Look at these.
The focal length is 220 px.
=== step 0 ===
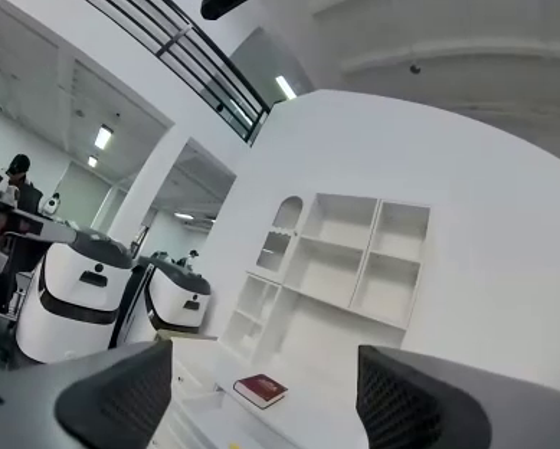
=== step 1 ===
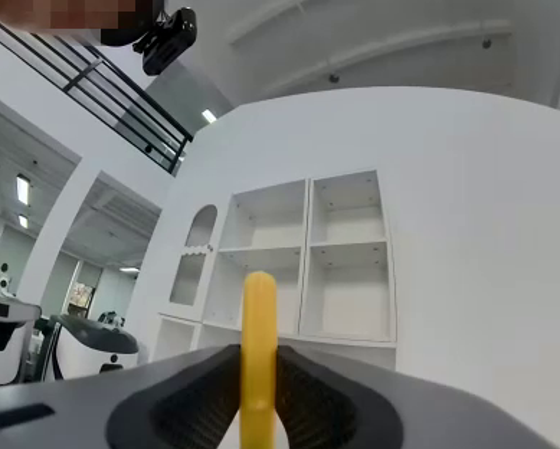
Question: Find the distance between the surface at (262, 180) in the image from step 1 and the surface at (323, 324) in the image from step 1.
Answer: around 102 cm

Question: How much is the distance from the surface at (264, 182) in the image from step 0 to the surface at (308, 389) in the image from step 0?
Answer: around 189 cm

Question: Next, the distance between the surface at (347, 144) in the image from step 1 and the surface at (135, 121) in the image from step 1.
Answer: around 253 cm

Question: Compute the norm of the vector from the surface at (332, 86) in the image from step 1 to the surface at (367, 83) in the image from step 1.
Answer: around 74 cm

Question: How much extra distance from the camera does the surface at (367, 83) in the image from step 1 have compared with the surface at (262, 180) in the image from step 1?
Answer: around 236 cm

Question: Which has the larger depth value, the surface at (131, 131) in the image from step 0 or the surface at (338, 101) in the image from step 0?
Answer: the surface at (131, 131) in the image from step 0

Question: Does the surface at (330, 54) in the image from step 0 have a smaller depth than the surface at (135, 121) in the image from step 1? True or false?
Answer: false

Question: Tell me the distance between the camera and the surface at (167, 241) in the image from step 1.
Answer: around 180 cm

